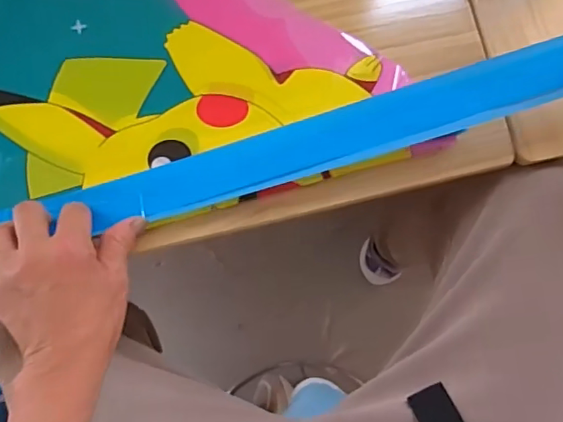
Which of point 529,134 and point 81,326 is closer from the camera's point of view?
point 81,326

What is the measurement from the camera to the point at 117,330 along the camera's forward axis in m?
0.381

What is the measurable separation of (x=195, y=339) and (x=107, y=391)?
1.614ft

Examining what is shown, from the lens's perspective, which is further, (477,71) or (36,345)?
(477,71)

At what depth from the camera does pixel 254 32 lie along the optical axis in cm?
47.8

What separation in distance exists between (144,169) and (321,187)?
15.4 centimetres

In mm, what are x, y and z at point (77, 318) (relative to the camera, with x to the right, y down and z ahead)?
(-138, 73, 357)

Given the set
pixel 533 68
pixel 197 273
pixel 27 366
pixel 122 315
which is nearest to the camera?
pixel 27 366

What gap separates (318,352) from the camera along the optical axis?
3.054 ft

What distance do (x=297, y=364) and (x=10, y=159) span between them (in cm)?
60.8

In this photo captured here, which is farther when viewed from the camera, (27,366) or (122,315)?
(122,315)

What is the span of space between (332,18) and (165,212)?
23.2cm

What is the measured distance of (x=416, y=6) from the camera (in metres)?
0.484

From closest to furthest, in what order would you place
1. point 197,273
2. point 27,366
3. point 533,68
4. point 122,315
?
1. point 27,366
2. point 122,315
3. point 533,68
4. point 197,273

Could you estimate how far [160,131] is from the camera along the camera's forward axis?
461 mm

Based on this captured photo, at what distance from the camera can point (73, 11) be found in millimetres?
479

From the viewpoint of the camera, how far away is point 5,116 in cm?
46.0

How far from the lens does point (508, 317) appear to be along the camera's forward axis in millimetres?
432

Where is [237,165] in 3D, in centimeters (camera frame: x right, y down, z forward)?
(-3.8, -4.0, 45.6)

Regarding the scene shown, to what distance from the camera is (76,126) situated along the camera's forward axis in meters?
0.460

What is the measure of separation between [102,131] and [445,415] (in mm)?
371

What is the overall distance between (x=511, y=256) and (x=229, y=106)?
0.277 m

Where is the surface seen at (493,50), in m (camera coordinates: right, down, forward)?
(0.195, -0.148, 0.476)
